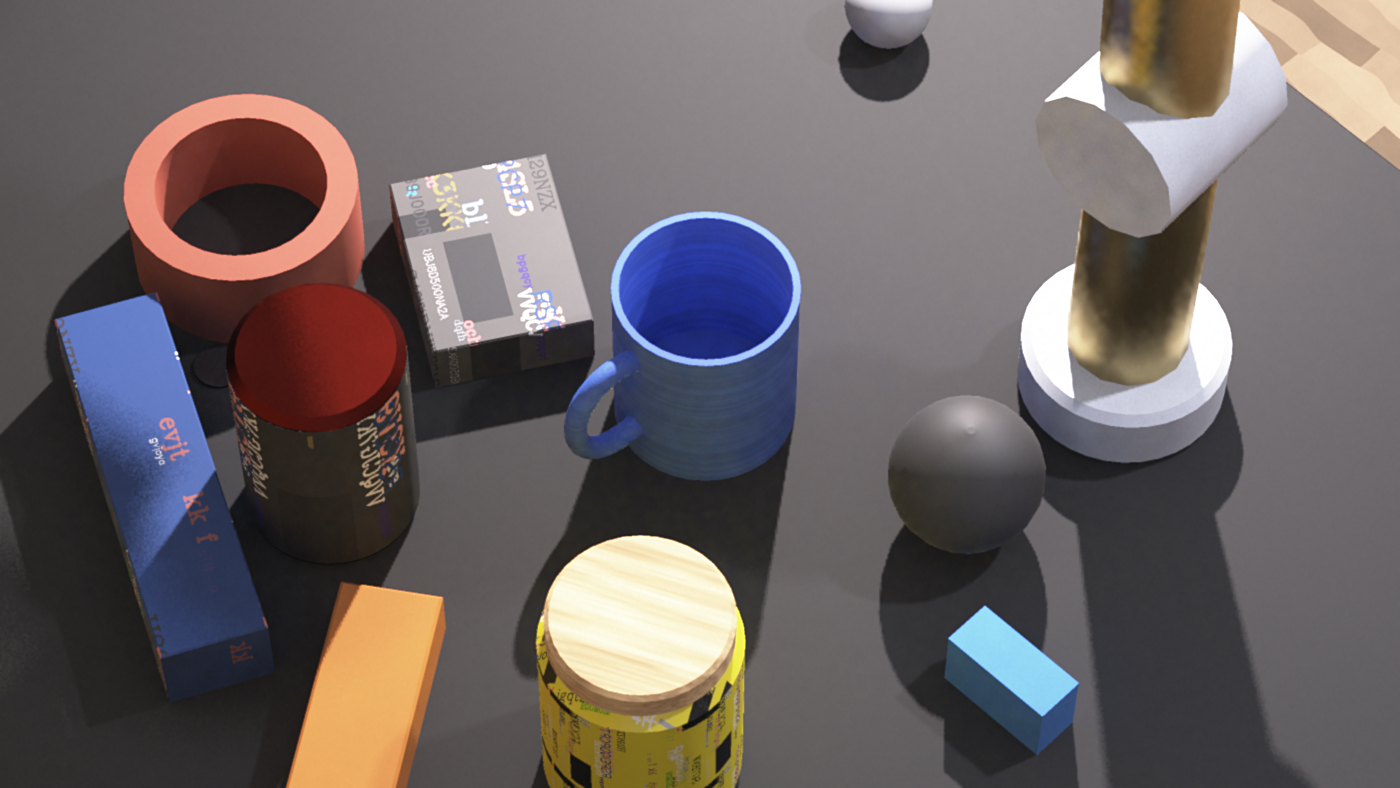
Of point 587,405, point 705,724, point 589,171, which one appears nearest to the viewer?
point 705,724

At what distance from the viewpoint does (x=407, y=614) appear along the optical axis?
171.4cm

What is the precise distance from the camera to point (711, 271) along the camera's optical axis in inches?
70.34

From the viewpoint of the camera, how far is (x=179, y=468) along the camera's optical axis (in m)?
1.742

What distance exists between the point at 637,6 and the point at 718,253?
202 mm

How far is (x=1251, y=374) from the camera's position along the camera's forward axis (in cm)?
181.6

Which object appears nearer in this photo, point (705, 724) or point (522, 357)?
point (705, 724)

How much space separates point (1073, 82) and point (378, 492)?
1.106 ft

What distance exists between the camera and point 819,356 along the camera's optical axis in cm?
182.1

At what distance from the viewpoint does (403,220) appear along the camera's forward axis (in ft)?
5.996

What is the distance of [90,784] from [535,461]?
0.240 m

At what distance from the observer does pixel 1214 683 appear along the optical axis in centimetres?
172.8

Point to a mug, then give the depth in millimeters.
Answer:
[703,315], 1814 millimeters

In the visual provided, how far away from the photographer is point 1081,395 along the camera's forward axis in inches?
69.57

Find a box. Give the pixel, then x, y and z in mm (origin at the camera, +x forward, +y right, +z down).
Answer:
(165,498), at (1733, -224, 44)

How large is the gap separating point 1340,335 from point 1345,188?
0.082 m

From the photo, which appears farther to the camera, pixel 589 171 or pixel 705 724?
pixel 589 171

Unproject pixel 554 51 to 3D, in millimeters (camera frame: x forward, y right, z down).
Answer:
(1917, -67, -159)

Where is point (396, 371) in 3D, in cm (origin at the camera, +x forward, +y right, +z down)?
(168.4, -12.4, -0.9)
